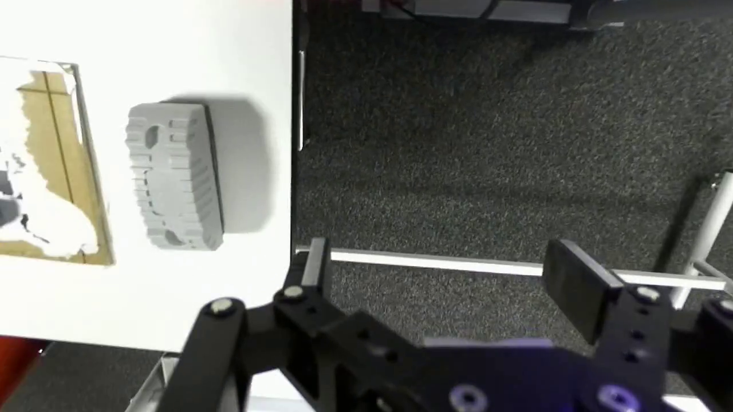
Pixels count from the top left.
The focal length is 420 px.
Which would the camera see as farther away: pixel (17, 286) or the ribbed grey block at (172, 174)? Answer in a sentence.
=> Out of pixel (17, 286) and the ribbed grey block at (172, 174), the one further from the camera is pixel (17, 286).
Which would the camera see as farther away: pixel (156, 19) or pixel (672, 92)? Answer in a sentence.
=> Out of pixel (156, 19) and pixel (672, 92), the one further from the camera is pixel (672, 92).
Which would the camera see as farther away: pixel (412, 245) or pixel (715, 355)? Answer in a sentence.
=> Out of pixel (412, 245) and pixel (715, 355), the one further from the camera is pixel (412, 245).
